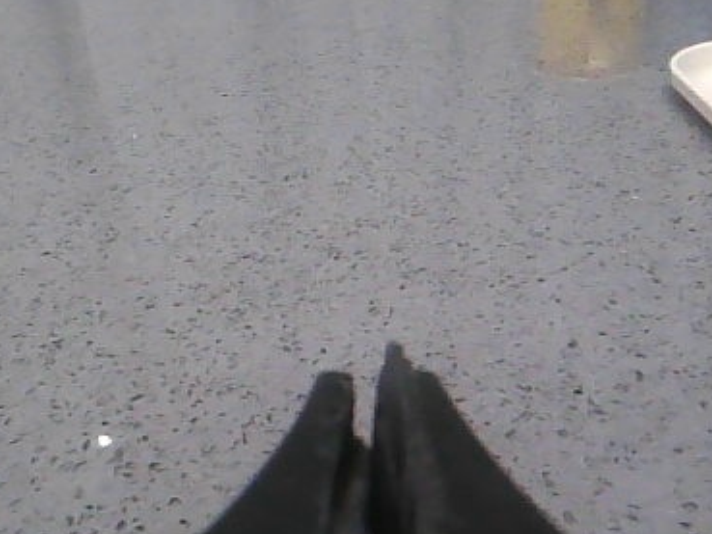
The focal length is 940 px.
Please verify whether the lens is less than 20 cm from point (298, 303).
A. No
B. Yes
A

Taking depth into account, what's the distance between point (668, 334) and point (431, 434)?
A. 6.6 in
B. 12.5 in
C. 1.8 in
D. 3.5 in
A

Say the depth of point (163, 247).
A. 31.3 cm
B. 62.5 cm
A

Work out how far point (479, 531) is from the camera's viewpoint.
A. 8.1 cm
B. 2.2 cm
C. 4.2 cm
A

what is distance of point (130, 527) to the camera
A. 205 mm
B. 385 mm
A

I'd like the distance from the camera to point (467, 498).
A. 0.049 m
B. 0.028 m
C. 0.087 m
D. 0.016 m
C

